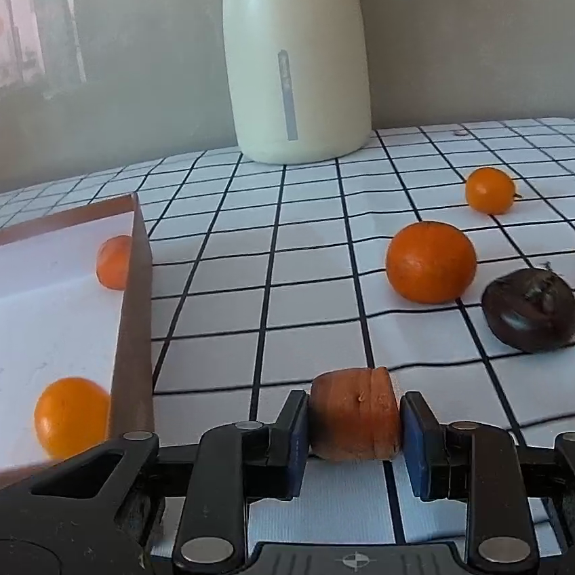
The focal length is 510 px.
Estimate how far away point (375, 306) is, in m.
0.24
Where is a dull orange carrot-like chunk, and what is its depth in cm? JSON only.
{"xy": [354, 413], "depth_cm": 13.7}
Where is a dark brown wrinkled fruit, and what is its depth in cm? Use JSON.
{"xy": [529, 308], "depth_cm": 19.5}
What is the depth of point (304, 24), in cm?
38.5
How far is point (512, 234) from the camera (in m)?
0.30
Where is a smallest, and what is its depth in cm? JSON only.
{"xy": [489, 189], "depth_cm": 31.1}
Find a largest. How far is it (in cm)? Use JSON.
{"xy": [430, 261], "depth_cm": 22.3}
